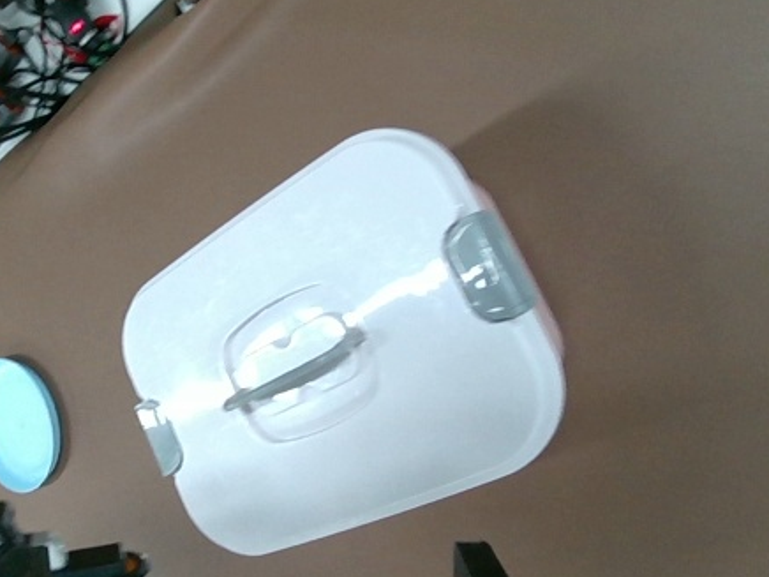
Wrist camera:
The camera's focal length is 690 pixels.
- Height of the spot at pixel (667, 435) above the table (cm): 0.0
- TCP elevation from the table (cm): 43.1
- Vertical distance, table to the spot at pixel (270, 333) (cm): 15.2
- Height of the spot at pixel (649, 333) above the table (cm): 0.0
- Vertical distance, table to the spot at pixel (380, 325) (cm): 15.2
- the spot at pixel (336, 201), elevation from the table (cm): 15.3
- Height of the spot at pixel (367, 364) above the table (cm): 15.2
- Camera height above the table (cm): 55.5
